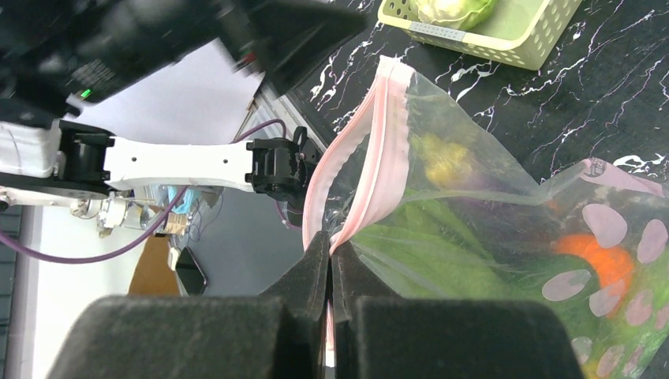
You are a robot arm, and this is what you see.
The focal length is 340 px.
Query: Estimate the camera's range to the spot at pixel (123,152). In mm, please. Answer in JSON.
Result: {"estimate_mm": 451}
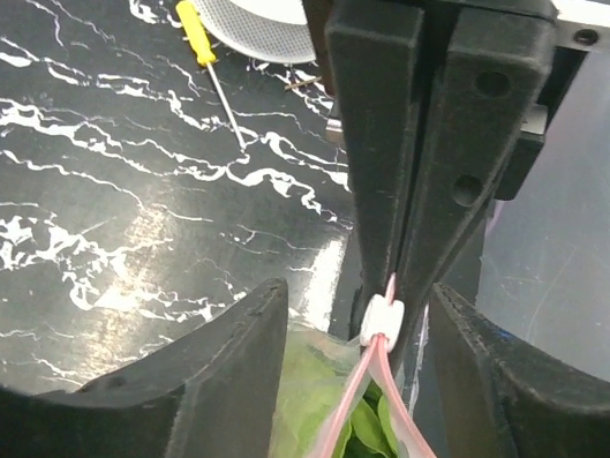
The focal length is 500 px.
Query: Estimate the camera's range to the spot at pixel (135,250). In mm, please. Answer in JSON.
Result: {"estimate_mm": 447}
